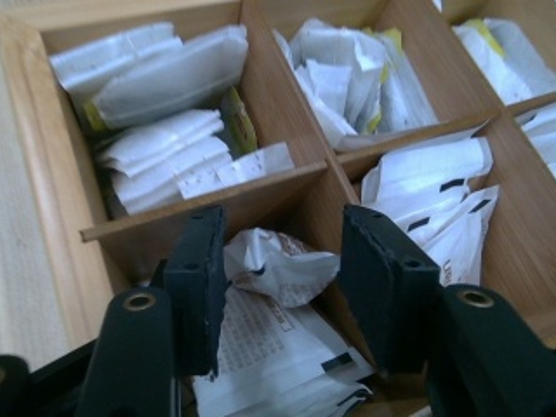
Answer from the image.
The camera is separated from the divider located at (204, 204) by nine centimetres.
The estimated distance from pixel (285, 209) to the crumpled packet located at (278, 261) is two centimetres.
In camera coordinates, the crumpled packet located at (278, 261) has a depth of twelve centimetres.
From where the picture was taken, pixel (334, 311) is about thirteen centimetres away.
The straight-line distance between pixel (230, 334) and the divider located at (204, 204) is five centimetres.
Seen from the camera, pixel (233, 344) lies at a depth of twelve centimetres.
